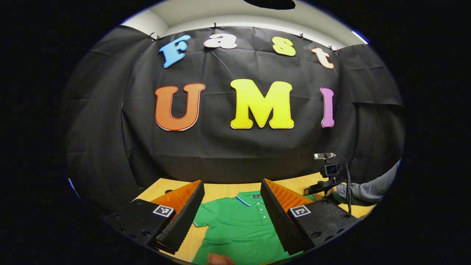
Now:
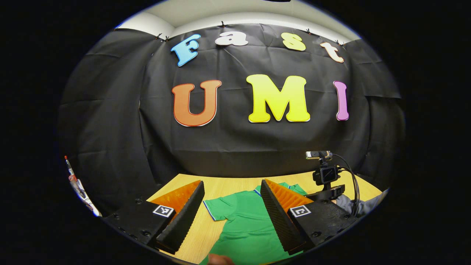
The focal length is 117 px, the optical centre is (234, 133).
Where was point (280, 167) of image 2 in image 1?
[262, 173]
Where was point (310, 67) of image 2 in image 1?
[297, 72]
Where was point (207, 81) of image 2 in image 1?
[191, 84]
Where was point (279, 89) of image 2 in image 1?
[264, 95]
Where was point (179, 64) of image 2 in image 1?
[164, 66]
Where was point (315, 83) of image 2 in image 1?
[301, 89]
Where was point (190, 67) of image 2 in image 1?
[175, 69]
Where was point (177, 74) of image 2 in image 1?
[161, 76]
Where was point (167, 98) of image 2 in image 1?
[150, 100]
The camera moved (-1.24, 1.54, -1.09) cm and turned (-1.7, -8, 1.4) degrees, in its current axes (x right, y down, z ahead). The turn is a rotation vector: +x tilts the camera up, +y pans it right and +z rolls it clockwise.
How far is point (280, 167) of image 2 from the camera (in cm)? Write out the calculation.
In image 1: (262, 173)
Lens distortion: too large to triangulate
Depth by eye: about 57.2 cm
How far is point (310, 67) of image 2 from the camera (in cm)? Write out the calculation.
In image 1: (297, 72)
Lens distortion: too large to triangulate
Depth by eye: about 51.4 cm
